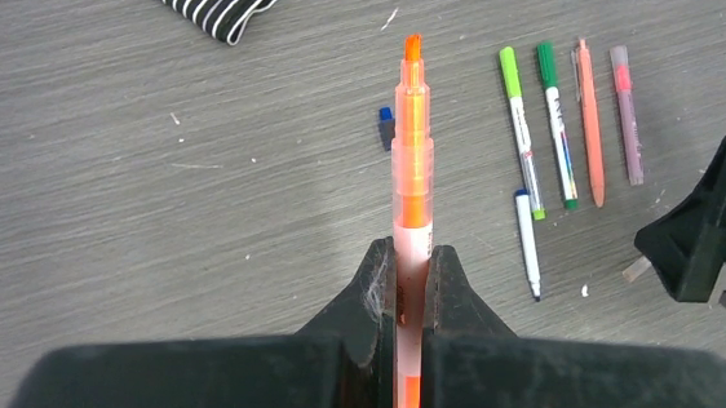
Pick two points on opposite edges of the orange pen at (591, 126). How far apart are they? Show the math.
True size ≈ 14.2 cm
Endpoints: (579, 40), (602, 205)
Apparent size = √((602 − 579)² + (205 − 40)²) = 167 px
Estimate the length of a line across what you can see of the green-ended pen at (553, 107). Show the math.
True size ≈ 13.8 cm
Endpoints: (543, 43), (571, 208)
Apparent size = √((571 − 543)² + (208 − 43)²) = 167 px
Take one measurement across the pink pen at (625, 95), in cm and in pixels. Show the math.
True size ≈ 11.8 cm
Endpoints: (618, 47), (638, 184)
Apparent size = √((638 − 618)² + (184 − 47)²) = 138 px
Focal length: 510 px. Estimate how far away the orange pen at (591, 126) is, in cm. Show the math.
Distance from the camera = focal length × true size ÷ apparent size = 510 × 14.2 ÷ 167 = 43.4 cm
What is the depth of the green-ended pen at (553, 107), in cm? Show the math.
Distance from the camera = focal length × true size ÷ apparent size = 510 × 13.8 ÷ 167 = 42.1 cm
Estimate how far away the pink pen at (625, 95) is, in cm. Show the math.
Distance from the camera = focal length × true size ÷ apparent size = 510 × 11.8 ÷ 138 = 43.6 cm
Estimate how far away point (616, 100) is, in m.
0.428
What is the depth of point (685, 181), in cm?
42.4
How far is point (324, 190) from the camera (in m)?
0.386
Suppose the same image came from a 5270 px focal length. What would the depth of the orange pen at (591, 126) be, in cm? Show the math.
Distance from the camera = focal length × true size ÷ apparent size = 5270 × 14.2 ÷ 167 = 448.1 cm
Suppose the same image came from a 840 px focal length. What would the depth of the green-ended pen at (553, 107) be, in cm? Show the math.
Distance from the camera = focal length × true size ÷ apparent size = 840 × 13.8 ÷ 167 = 69.4 cm
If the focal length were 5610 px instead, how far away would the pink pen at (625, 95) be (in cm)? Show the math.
Distance from the camera = focal length × true size ÷ apparent size = 5610 × 11.8 ÷ 138 = 479.7 cm
